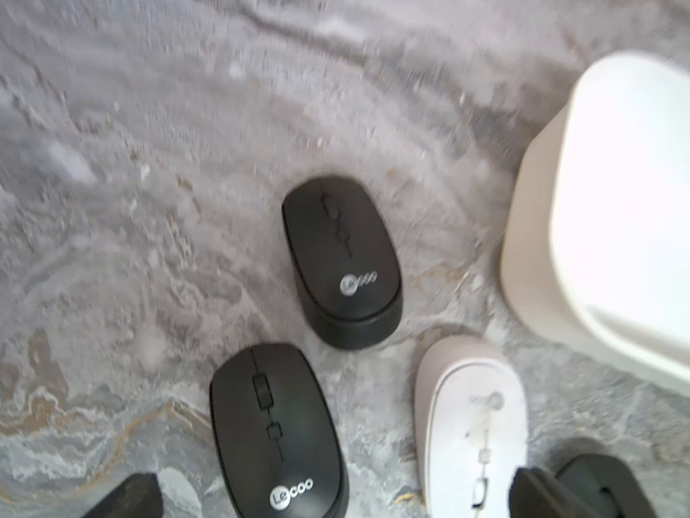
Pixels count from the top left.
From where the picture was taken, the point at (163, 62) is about 0.236 m away.
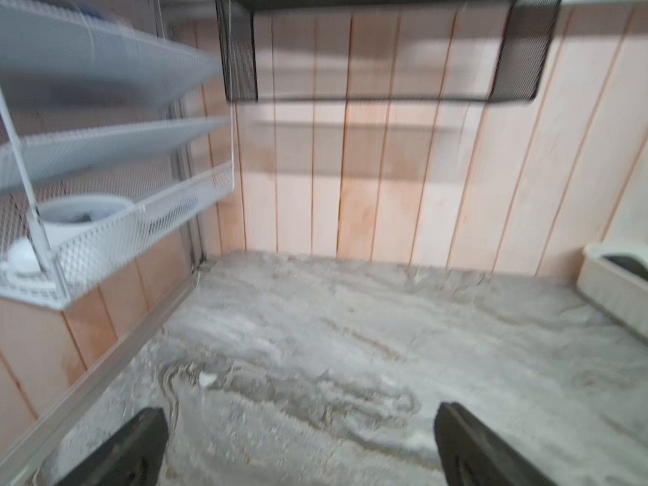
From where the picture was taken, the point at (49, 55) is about 0.208 m away.
